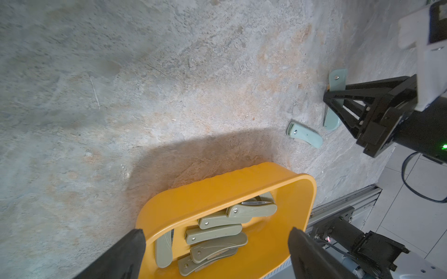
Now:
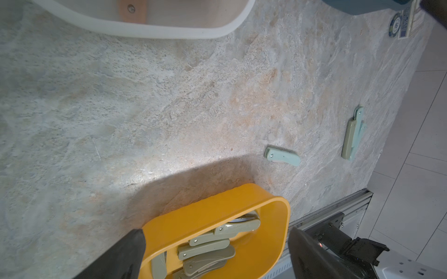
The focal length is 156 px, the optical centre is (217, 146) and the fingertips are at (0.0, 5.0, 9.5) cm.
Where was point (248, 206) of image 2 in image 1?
[269, 184]
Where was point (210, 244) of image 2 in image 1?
[221, 228]
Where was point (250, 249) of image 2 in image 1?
[263, 237]
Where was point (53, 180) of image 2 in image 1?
[36, 127]
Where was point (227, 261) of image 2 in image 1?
[238, 249]
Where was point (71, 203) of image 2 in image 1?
[61, 161]
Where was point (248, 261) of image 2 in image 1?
[261, 250]
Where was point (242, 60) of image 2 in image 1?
[276, 5]
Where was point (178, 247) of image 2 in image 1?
[187, 229]
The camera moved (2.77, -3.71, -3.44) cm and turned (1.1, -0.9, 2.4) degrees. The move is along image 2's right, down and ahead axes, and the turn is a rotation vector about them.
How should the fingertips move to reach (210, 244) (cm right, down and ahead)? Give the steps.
Match in image 1: (221, 228)
Lens distortion: small
With the camera's turn undone = (221, 228) rotated by (-1.1, 0.9, -2.4) degrees = (227, 232)
Disparity in x = 227 - 210 = 17 px
Pixels from centre = 227 - 217 = 10 px
Depth = (focal length × move right - pixels from centre × move ahead) / disparity = (156 × 2.77 - 10 × (-3.44)) / 17 = (432.12 - (-34.4)) / 17 = 466.52 / 17 = 27.4 cm
Right of the camera ≈ -1.2 cm
Down from the camera ≈ 16.0 cm
From the fingertips = (right, down, depth) - fingertips = (-1.2, 16.0, 27.4) - (0.0, 5.0, 9.5) = (-1.2, 11.0, 17.9) cm
Would the fingertips close on that exact spot? no
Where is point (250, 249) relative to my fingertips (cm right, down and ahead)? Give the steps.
Match in image 1: (263, 237)
Lens distortion: small
With the camera's turn undone = (263, 237) rotated by (-1.1, 0.9, -2.4) degrees = (270, 239)
Disparity in x = 270 - 250 = 20 px
Pixels from centre = 270 - 217 = 53 px
Depth = (focal length × move right - pixels from centre × move ahead) / disparity = (156 × 2.77 - 53 × (-3.44)) / 20 = (432.12 - (-182.32)) / 20 = 614.44 / 20 = 30.7 cm
Right of the camera ≈ 6.6 cm
Down from the camera ≈ 19.0 cm
From the fingertips = (right, down, depth) - fingertips = (6.6, 19.0, 30.7) - (0.0, 5.0, 9.5) = (6.6, 14.0, 21.2) cm
Would the fingertips close on that exact spot? no
